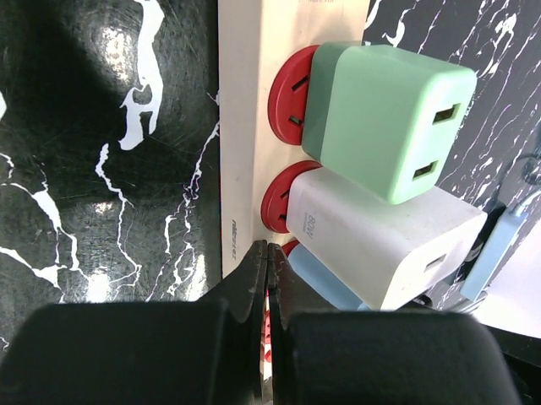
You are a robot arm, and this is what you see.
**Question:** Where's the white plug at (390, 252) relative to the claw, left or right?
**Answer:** I'd say right.

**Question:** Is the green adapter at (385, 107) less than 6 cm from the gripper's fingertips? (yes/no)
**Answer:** No.

